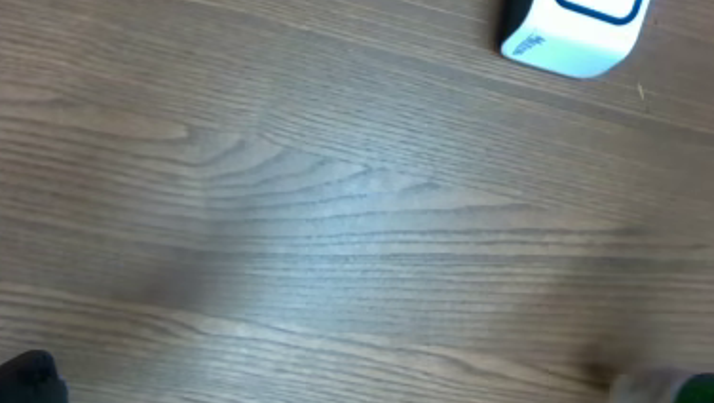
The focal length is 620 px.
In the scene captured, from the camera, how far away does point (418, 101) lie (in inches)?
18.57

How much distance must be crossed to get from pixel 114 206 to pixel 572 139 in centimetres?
35.5

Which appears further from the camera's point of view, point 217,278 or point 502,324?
point 502,324

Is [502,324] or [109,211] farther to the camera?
[502,324]

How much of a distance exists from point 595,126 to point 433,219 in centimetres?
16.5

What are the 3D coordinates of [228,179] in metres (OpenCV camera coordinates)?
(-0.089, -0.016, 0.434)

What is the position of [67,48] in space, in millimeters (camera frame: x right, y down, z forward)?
(-195, -103, 413)

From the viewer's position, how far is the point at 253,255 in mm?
435

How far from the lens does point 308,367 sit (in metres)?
0.44

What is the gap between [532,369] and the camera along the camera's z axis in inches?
18.96

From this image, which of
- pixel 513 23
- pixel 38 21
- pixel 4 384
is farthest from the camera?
pixel 513 23

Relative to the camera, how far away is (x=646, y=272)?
0.51m

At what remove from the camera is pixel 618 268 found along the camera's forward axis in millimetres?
506

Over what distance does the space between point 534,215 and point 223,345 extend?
0.26m

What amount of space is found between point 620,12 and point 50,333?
45.0 cm

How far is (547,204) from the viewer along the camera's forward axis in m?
0.49

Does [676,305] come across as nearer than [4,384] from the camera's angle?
No

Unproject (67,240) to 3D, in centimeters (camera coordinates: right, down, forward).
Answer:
(-18.9, 2.5, 40.6)

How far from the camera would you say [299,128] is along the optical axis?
448mm

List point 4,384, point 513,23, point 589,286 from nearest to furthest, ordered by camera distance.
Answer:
point 4,384 < point 513,23 < point 589,286

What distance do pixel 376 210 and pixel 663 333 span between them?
268mm

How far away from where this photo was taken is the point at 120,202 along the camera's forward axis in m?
0.41

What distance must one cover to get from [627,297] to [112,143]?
0.41m
